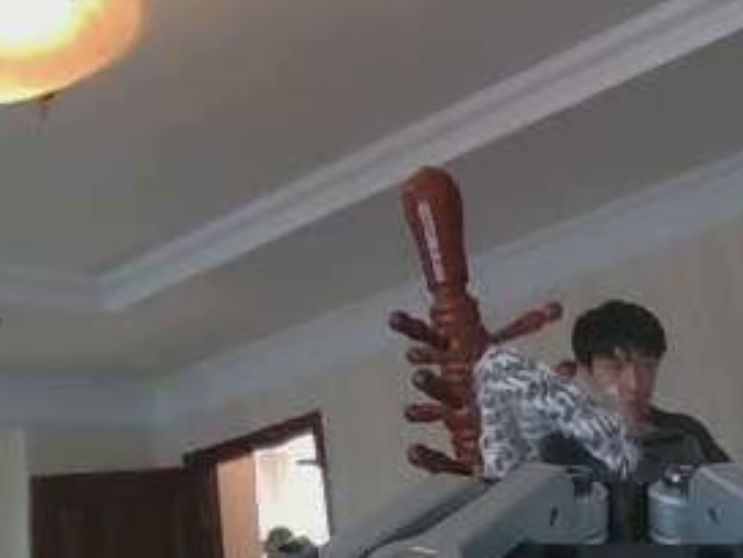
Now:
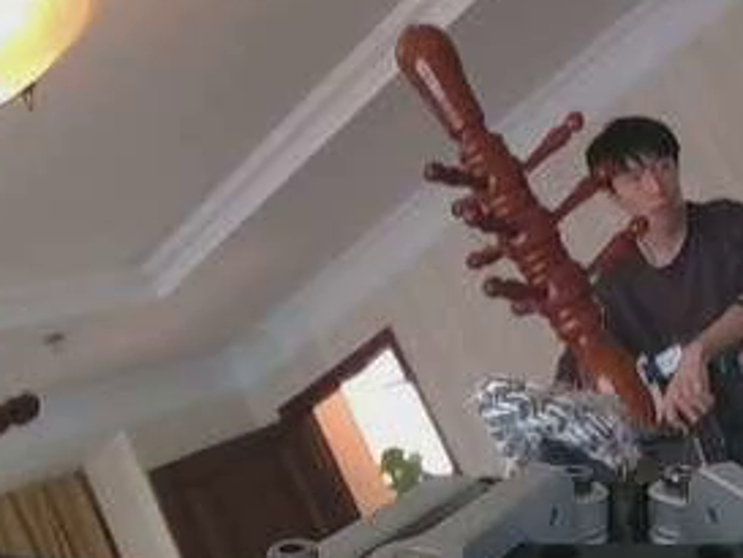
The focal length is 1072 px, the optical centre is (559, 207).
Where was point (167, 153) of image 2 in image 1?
[162, 182]
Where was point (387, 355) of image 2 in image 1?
[308, 438]
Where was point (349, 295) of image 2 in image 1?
[291, 367]
